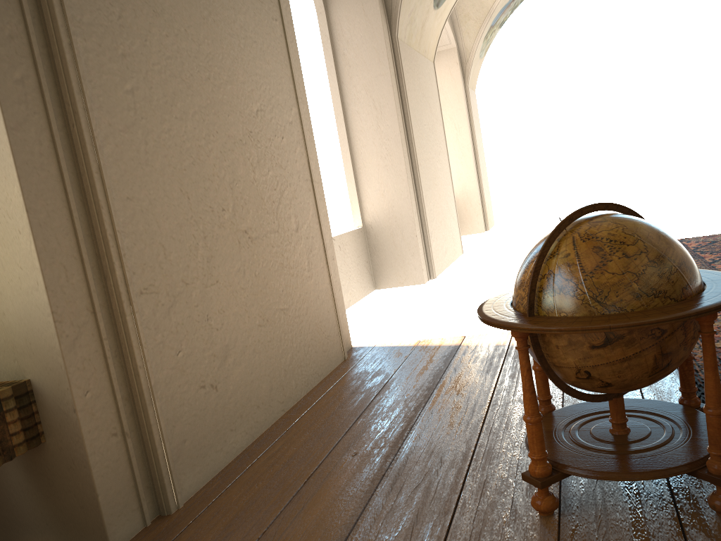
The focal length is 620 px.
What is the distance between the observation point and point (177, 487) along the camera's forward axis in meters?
3.83

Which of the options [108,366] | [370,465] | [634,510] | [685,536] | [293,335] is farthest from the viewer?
[293,335]

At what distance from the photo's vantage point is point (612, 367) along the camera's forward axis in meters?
2.85

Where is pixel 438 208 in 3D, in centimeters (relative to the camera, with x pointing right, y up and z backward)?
(151, 145, -1209)

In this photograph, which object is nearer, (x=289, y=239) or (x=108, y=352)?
(x=108, y=352)

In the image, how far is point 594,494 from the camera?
10.4 ft

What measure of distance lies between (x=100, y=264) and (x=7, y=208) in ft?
1.87

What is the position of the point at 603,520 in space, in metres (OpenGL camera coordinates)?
(1.14, -1.11, -2.93)

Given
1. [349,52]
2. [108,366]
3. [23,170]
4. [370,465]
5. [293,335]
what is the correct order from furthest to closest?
1. [349,52]
2. [293,335]
3. [370,465]
4. [108,366]
5. [23,170]

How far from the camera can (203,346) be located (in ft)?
14.0

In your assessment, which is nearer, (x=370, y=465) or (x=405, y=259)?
(x=370, y=465)

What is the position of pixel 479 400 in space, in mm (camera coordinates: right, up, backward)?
(905, -896, -4763)

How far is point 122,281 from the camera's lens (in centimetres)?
361

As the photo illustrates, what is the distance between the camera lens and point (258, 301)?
16.6 ft

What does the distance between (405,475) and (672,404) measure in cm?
157

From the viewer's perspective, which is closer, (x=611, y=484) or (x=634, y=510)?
(x=634, y=510)

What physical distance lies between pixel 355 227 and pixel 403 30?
353 centimetres

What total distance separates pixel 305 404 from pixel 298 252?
144cm

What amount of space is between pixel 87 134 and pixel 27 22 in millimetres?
619

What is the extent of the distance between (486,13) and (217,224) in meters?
14.6

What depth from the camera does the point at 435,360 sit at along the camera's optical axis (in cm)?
604

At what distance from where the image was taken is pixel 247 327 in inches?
191

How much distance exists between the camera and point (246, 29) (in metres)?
5.43
